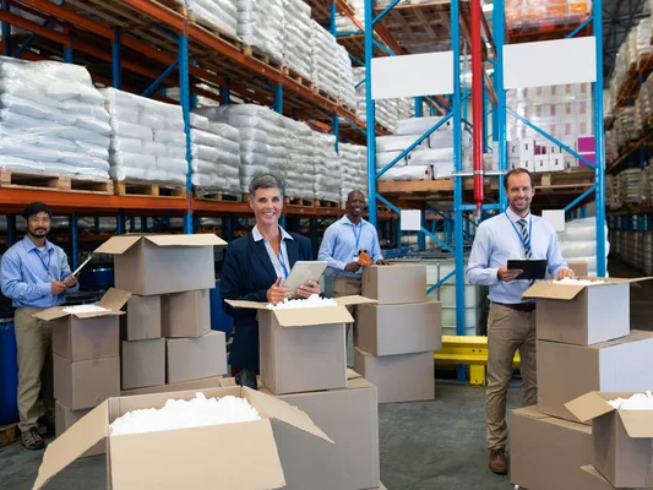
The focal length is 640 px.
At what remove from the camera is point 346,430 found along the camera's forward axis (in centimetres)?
278

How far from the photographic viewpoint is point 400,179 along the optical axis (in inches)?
289

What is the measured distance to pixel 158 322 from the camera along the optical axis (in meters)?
4.80

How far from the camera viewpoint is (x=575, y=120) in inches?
305

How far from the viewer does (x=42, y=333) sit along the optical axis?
5.06 meters

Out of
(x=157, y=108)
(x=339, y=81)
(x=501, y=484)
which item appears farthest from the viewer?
(x=339, y=81)

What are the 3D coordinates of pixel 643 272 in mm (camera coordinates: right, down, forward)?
(8752, 760, 17485)

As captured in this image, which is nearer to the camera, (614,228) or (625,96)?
(625,96)

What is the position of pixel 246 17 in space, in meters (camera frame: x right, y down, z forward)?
(-0.96, -2.75, 7.73)

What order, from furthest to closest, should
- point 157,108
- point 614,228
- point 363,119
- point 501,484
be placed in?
point 614,228
point 363,119
point 157,108
point 501,484

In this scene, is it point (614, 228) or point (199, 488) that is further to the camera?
point (614, 228)

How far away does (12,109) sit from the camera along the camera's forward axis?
15.5 ft

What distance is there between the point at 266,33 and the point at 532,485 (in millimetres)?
6367

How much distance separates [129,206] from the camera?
19.5 feet

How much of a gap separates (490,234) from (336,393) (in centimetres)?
194

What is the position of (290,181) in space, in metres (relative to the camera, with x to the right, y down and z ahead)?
(-0.51, -0.91, 9.18)

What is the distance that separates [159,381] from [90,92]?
2.44m

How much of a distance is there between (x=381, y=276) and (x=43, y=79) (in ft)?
10.7

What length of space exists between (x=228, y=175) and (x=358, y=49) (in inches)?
312

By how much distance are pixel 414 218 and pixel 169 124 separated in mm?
2841

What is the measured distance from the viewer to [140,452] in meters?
1.54

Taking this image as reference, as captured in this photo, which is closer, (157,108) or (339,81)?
(157,108)

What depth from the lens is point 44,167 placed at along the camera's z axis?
4954mm
